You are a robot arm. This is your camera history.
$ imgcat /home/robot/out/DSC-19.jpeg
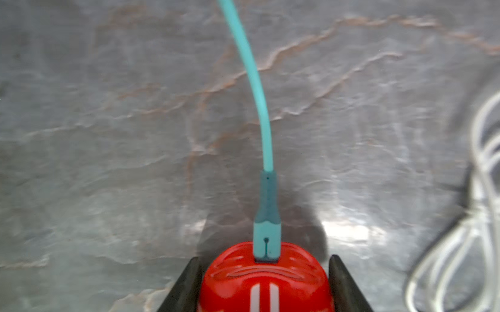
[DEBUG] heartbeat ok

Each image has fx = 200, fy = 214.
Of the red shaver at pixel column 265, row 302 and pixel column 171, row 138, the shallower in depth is the red shaver at pixel column 265, row 302.
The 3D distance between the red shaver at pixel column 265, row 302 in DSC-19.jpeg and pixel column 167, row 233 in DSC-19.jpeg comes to 52 millimeters.
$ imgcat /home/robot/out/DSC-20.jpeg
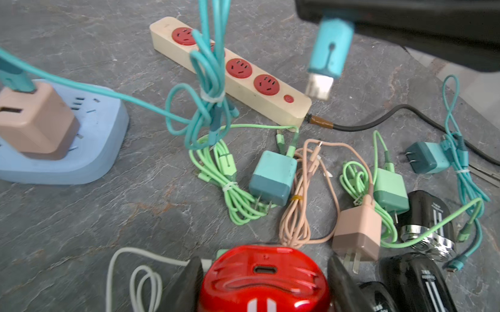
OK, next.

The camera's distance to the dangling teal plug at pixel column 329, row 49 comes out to 55 millimeters.
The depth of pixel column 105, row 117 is 212 millimeters.
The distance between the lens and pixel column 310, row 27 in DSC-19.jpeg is 76 millimeters.
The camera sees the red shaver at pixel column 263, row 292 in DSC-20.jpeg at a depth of 65 millimeters.
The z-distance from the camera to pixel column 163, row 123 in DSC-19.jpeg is 85 millimeters.
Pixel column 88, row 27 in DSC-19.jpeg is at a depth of 79 millimeters.
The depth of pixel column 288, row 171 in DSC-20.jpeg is 204 millimeters.
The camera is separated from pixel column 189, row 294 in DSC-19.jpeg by 68 millimeters.
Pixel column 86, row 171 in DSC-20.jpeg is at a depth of 194 millimeters.
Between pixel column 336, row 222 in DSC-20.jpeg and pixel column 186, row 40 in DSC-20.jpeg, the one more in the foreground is pixel column 336, row 222 in DSC-20.jpeg.
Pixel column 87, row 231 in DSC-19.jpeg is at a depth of 95 millimeters.
